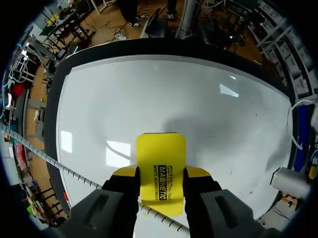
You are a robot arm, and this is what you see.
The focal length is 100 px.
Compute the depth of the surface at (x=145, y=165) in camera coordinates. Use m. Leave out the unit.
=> 0.09
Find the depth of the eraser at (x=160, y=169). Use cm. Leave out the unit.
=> 9
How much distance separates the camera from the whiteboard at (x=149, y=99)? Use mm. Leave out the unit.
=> 183
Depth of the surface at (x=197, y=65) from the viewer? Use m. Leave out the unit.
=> 0.19
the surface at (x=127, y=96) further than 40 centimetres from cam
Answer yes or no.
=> no
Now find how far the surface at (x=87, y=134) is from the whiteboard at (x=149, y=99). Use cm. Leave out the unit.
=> 15
